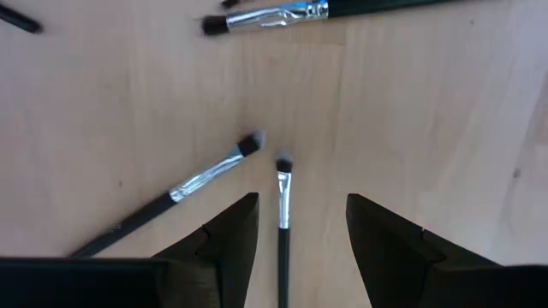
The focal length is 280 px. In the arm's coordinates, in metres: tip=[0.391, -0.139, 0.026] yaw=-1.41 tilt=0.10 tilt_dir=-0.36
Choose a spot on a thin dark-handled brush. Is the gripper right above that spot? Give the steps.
Thin dark-handled brush: at (282, 201)
Spot straight below the gripper: (295, 180)
Offset right in the image ≈ -0.006 m
Offset up in the image ≈ -0.011 m
Image right, in the arm's axes = (cos(yaw), sin(yaw)) = (cos(-1.41), sin(-1.41)) = (0.160, -0.987)
Image up, in the arm's axes = (-sin(yaw), cos(yaw)) = (0.987, 0.160)
Move = offset right × image right + offset up × image up = -0.006 × (0.160, -0.987) + (-0.011) × (0.987, 0.160) = (-0.012, 0.004) m
Goal = tip + move = (0.391, -0.139) + (-0.012, 0.004) = (0.379, -0.135) m
Distance to move = √((-0.012)² + 0.004²) = 0.013 m
Lined up (within 0.02 m)? 0.013 < 0.02, so yes
